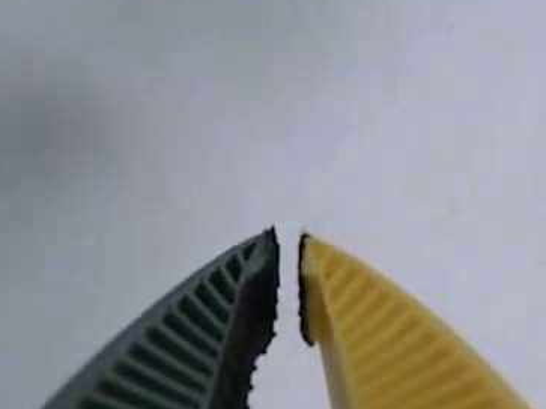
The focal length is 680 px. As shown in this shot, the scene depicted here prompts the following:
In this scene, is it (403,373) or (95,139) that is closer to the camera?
(403,373)

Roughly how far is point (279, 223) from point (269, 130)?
2.5 cm

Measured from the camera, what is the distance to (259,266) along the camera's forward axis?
12.2 centimetres

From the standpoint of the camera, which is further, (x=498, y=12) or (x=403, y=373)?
(x=498, y=12)

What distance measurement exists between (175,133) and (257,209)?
30 millimetres

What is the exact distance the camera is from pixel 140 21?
0.601 ft

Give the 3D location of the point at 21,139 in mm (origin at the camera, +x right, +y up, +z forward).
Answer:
(-65, 17, 184)

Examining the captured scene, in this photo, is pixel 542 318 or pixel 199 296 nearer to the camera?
pixel 199 296

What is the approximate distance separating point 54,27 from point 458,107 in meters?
0.110

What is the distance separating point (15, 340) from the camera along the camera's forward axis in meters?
0.185

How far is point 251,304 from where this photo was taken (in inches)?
4.61

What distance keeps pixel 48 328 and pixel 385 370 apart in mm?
113

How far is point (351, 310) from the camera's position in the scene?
11.4cm

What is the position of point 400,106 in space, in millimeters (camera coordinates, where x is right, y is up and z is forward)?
(35, 27, 183)

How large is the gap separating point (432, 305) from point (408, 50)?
0.070 m

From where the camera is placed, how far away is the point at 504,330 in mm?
184

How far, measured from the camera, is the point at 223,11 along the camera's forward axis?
0.183 m

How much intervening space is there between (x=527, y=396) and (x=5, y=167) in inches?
5.96

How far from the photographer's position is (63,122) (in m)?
0.184

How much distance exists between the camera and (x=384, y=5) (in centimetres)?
18.2

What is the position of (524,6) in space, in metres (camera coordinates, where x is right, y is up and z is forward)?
(0.070, 0.055, 0.181)
